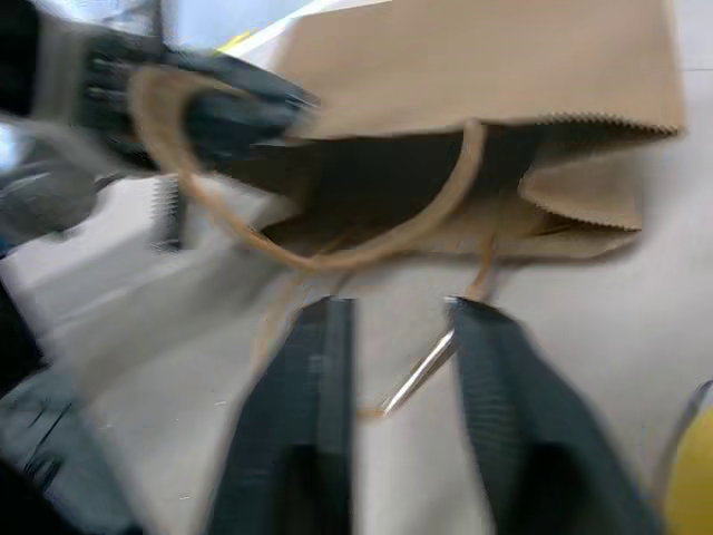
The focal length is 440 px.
The distance from the camera to the spot at (84, 202) is 234 millimeters.
The distance from the camera to the spot at (182, 342) is 235 millimeters.
The spot at (272, 365) is at a depth of 69 millimeters.
From the lens, the spot at (644, 251) is about 166 millimeters away.
The camera is separated from the spot at (148, 265) by 310 millimeters.
The spot at (196, 352) is at a depth of 226 millimeters.
The distance between the lens and the spot at (150, 381) is 223 millimeters.
